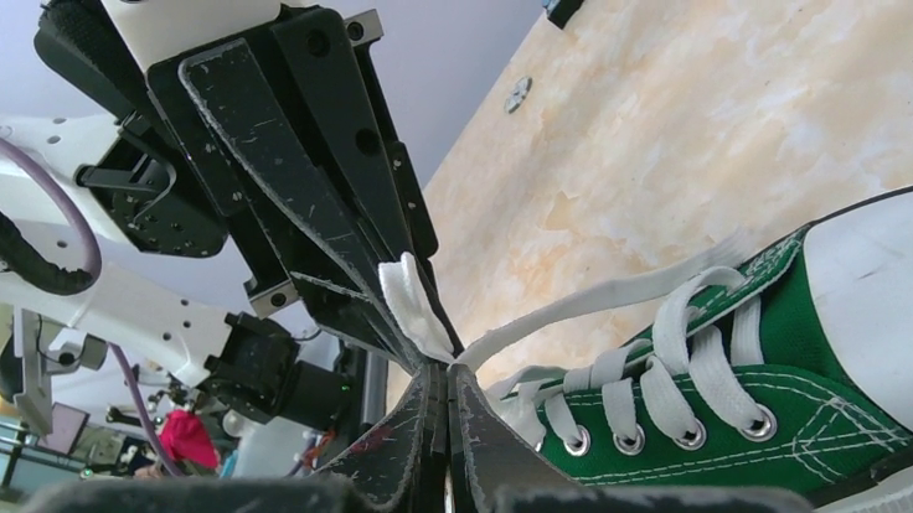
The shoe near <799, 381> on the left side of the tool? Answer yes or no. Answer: no
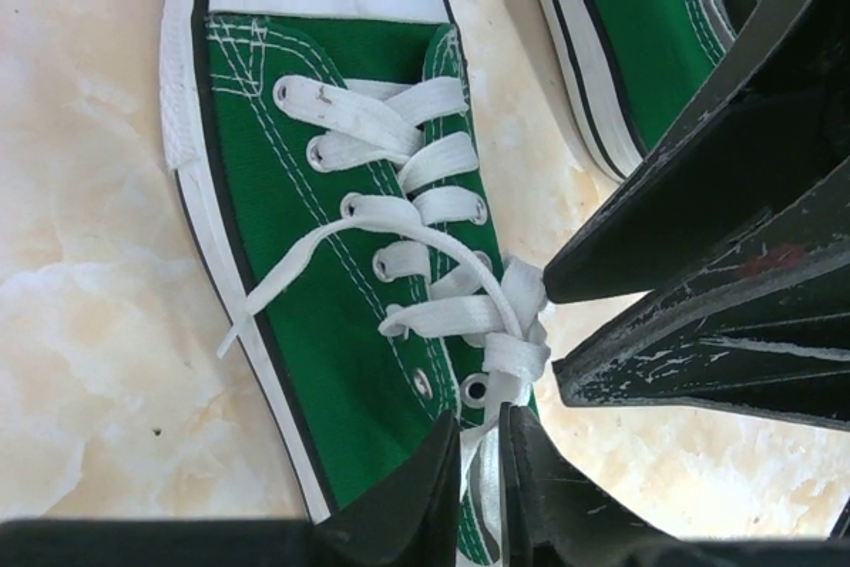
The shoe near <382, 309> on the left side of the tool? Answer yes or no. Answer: yes
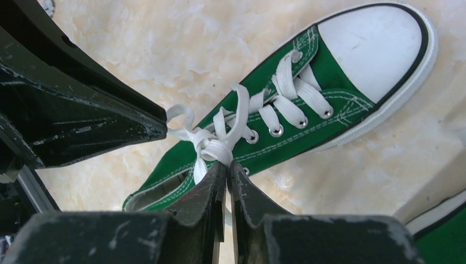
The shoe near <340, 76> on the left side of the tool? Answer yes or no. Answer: no
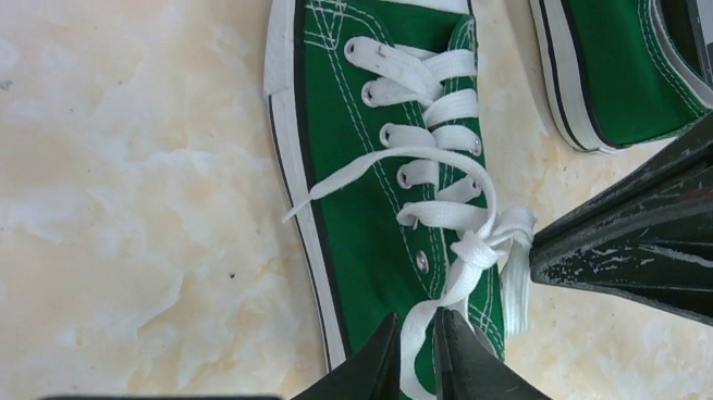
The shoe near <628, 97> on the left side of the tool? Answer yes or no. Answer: no
